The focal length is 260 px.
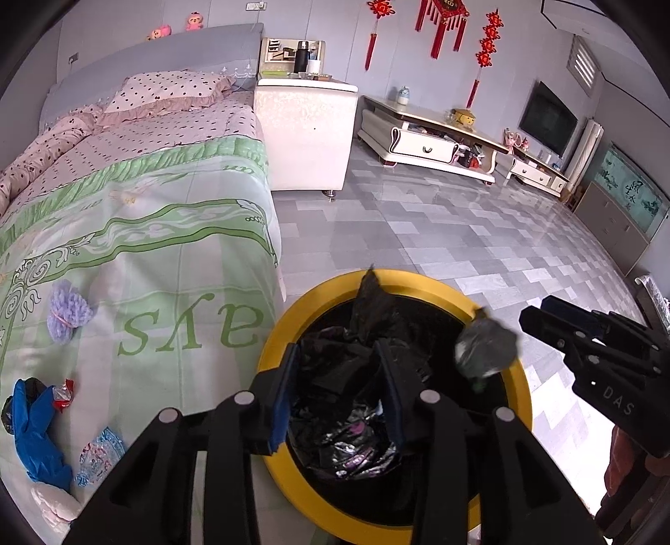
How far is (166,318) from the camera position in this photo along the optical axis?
0.717ft

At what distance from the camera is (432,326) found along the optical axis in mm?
292

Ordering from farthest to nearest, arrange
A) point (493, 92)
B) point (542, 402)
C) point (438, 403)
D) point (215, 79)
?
point (493, 92), point (215, 79), point (542, 402), point (438, 403)

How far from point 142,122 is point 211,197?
3.994 feet

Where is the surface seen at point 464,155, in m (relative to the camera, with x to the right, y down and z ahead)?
(1.187, -1.188, 1.924)

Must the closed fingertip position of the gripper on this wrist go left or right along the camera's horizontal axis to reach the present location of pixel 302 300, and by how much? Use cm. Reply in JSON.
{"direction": "left", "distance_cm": 2.9}

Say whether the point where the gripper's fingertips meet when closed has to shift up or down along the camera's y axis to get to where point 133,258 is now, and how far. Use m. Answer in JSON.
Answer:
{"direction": "up", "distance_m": 0.071}

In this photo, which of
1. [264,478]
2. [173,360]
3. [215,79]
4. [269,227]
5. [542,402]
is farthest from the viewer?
[215,79]

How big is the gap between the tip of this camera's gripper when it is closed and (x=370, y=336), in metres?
0.021

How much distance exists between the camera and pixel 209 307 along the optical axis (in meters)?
0.238

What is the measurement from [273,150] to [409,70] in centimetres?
180.0

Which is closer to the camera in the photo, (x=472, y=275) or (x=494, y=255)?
(x=472, y=275)

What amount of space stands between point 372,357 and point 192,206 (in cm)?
35.9

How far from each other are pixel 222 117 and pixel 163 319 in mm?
913

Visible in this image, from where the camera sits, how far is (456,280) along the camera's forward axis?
1.051 m

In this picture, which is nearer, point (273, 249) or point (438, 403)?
point (438, 403)

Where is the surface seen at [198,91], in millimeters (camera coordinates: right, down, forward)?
(-732, -1044, 940)

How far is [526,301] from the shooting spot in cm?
106.6

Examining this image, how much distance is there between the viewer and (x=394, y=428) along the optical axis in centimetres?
7.3

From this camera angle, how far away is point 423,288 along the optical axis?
281mm

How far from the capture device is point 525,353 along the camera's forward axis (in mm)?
854

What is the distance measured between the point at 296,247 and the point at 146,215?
0.719m

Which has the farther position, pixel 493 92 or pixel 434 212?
pixel 493 92

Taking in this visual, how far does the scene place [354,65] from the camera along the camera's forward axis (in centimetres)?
159.2

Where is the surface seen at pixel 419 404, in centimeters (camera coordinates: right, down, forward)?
(2.7, 3.8, 7.2)

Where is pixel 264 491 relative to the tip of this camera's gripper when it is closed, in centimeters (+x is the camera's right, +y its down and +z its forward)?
(-5.4, 12.2, 1.3)

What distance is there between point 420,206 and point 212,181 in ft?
4.332
